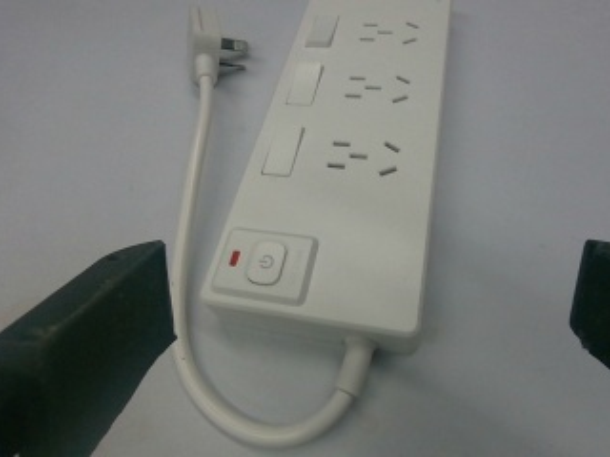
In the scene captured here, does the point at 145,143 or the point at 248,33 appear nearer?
the point at 145,143

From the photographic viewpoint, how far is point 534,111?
21.2 centimetres

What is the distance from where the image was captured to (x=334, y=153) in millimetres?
189

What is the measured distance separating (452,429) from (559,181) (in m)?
0.125

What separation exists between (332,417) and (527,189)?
0.446ft

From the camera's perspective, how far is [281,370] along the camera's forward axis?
170 mm

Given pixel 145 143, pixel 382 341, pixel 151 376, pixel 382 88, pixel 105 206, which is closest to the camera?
pixel 382 341

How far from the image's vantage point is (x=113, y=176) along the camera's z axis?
24.0 cm

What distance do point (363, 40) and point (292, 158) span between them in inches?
3.41

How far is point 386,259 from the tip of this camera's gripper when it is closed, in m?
0.050

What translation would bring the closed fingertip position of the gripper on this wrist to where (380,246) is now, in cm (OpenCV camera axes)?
(1.4, 0.1, 5.1)

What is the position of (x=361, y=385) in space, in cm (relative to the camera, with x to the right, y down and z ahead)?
(2.1, 5.9, 15.3)

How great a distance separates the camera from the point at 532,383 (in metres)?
0.150

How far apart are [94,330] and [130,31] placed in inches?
12.15

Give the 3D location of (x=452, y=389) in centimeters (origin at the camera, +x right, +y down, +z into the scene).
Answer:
(5.6, 6.1, 15.4)

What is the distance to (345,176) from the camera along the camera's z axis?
18.2 centimetres

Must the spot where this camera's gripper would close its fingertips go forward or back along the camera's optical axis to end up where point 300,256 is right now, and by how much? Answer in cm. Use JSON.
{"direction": "forward", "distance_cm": 5.2}

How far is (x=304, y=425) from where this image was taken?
0.503ft

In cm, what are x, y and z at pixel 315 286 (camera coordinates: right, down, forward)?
(0.4, 2.2, 15.9)

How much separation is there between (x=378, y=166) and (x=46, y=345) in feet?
0.480

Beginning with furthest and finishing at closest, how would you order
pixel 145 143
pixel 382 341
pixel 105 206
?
1. pixel 145 143
2. pixel 105 206
3. pixel 382 341

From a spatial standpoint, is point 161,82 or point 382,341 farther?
point 161,82

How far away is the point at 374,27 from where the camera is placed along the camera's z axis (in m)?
0.228

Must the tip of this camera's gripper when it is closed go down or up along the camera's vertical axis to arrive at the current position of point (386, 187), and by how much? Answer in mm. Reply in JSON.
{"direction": "up", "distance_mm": 24}

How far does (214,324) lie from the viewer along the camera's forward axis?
0.605 ft

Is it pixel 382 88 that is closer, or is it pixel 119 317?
pixel 119 317

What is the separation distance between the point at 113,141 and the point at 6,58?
5.74 inches
